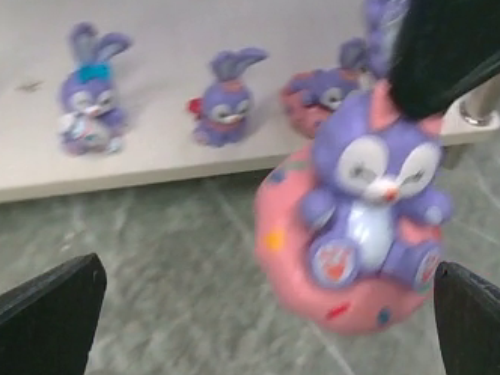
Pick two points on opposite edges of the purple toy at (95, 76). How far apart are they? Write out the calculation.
True span ~ 7.6 cm
Endpoints: (90, 150), (98, 36)
Apparent span = sqrt((98 - 90)**2 + (150 - 36)**2) = 114 px
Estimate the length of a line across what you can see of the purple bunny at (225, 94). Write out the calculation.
True span ~ 3.2 cm
Endpoints: (207, 89), (252, 102)
Apparent span = sqrt((252 - 207)**2 + (102 - 89)**2) = 47 px
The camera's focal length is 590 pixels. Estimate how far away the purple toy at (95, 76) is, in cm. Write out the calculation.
Distance = focal length * true span / apparent span = 590 * 7.6 / 114 = 39.3 cm
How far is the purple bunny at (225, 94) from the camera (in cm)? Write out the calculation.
Distance = focal length * true span / apparent span = 590 * 3.2 / 47 = 40.2 cm
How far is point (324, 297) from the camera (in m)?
0.163
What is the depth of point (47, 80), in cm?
44.3
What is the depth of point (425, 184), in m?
0.163
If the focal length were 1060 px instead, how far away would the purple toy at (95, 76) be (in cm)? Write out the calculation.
Distance = focal length * true span / apparent span = 1060 * 7.6 / 114 = 70.7 cm
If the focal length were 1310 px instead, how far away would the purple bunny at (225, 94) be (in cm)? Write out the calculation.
Distance = focal length * true span / apparent span = 1310 * 3.2 / 47 = 89.2 cm
